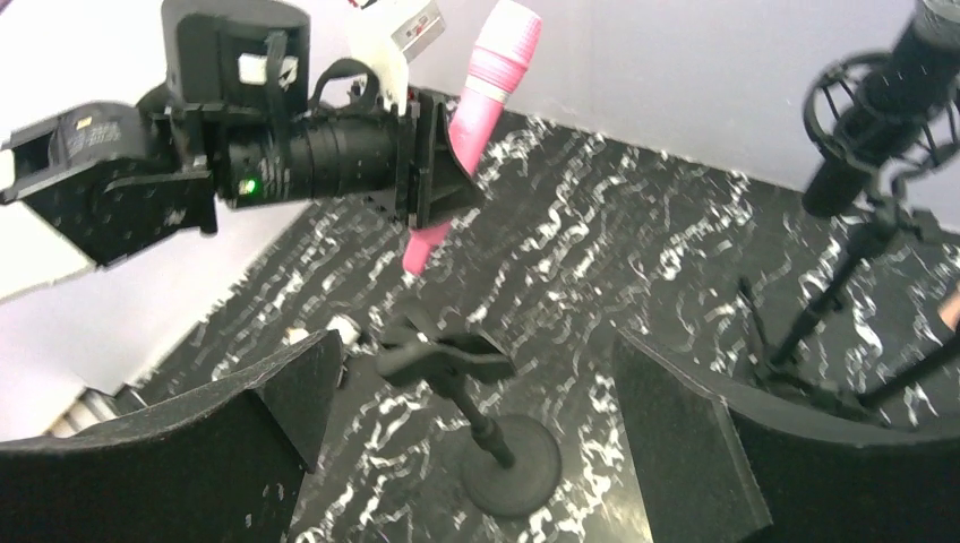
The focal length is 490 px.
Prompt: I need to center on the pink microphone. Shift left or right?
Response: right

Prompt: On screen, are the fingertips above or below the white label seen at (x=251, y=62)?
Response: below

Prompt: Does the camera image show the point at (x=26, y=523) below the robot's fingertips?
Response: yes

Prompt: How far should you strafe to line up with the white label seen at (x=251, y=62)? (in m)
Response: left 0.116

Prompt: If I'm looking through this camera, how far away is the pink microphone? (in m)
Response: 0.374

